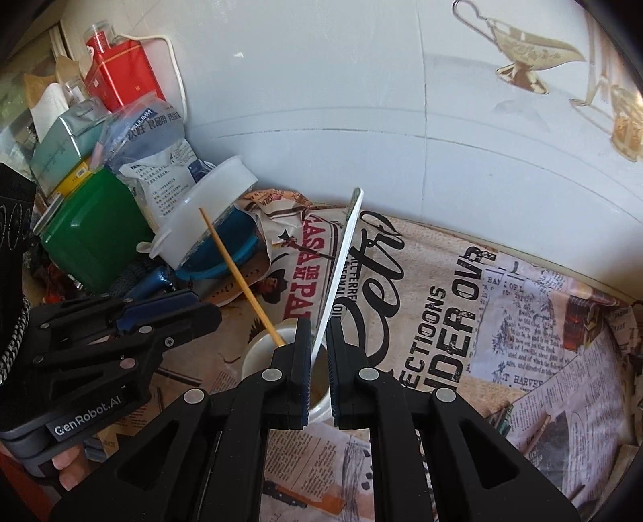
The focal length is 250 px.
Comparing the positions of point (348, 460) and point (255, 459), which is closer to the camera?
point (255, 459)

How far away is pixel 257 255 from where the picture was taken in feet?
1.231

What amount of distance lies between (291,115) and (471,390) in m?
0.398

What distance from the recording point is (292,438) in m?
0.230

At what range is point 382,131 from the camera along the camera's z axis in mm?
242

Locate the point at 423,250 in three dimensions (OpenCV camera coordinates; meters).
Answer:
(0.156, -0.021, 0.330)

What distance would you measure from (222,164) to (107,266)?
26.8 cm

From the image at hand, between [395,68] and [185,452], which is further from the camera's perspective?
[395,68]

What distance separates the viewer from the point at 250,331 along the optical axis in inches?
12.85

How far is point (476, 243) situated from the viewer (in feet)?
0.845

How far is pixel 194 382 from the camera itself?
292mm

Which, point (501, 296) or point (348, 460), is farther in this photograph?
point (501, 296)

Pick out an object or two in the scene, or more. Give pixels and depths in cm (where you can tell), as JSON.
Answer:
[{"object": "white utensil", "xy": [342, 261]}, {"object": "newspaper-covered counter", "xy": [522, 361]}, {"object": "white cup", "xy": [261, 349], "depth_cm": 21.4}]

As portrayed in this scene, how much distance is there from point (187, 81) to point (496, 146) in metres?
0.438

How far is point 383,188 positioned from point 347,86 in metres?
0.141

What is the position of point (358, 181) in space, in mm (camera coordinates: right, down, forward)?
(60, -113, 317)

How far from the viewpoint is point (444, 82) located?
0.162 m

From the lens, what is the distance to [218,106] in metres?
0.304
